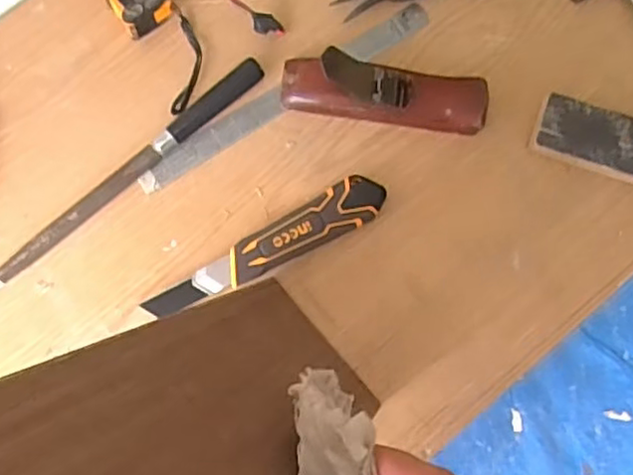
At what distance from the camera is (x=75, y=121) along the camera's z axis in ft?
2.179

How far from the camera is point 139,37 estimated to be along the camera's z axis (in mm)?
675

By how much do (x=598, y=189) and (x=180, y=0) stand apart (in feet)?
1.498

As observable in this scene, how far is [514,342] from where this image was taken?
62.0cm

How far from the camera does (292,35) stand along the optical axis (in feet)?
2.239

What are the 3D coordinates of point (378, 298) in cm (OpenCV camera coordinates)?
(5.8, 5.8, 63.3)

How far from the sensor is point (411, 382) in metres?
0.613

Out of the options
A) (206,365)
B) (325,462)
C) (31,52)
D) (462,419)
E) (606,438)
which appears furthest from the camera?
(606,438)

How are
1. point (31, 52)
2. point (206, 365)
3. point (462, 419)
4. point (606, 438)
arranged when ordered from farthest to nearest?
point (606, 438) > point (31, 52) > point (462, 419) > point (206, 365)

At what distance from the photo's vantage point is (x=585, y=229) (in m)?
0.650

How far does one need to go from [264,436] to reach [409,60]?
426 mm

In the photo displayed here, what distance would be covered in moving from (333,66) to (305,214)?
0.138 meters

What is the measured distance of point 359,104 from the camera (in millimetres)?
641

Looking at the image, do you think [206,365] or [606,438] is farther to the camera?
[606,438]

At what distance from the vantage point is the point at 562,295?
0.632 m

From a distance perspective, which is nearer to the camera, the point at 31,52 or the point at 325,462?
the point at 325,462

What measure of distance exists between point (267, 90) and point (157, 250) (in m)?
0.192

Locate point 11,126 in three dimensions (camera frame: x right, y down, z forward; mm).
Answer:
(-303, -110, 658)

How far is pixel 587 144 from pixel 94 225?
47.7 cm

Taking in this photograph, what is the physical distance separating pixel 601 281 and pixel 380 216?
21.3 centimetres

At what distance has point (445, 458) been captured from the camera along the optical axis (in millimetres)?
1164

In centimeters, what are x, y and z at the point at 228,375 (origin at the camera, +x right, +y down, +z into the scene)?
(-5.9, 9.2, 44.1)

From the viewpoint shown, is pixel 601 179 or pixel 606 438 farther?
pixel 606 438
